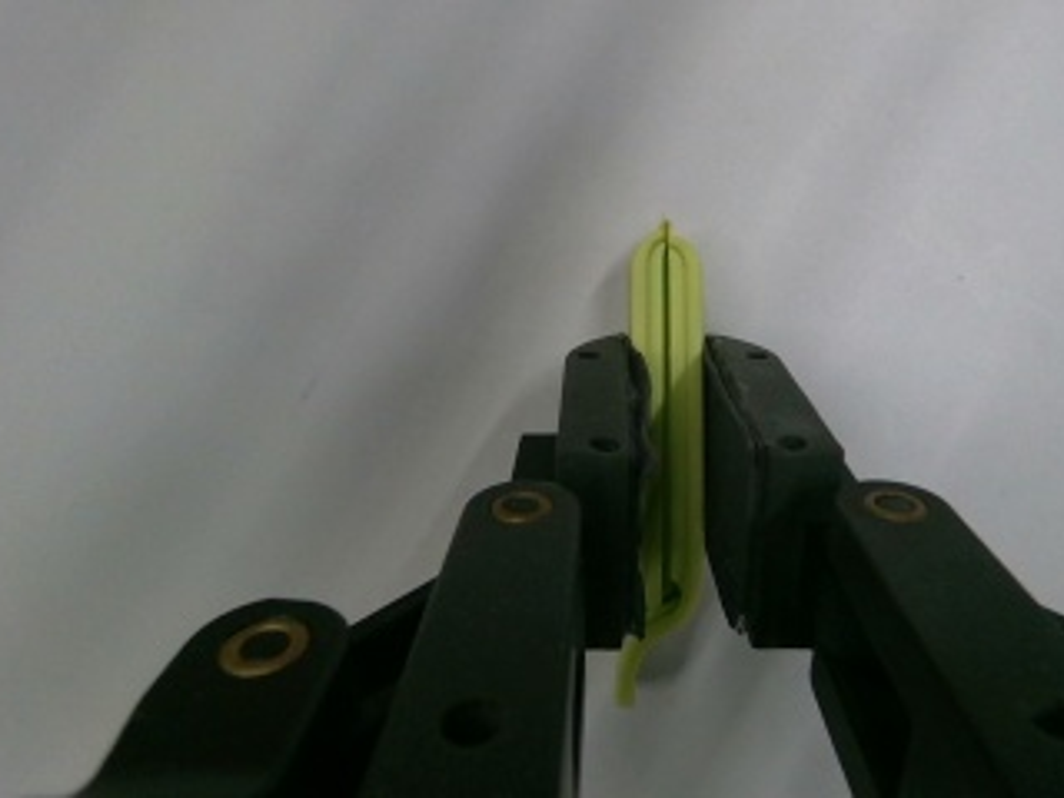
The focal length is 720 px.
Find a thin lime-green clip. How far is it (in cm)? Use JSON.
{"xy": [673, 413], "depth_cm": 9.6}
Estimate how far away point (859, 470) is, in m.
0.111
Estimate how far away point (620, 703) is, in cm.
10.6
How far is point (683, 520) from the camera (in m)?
0.095
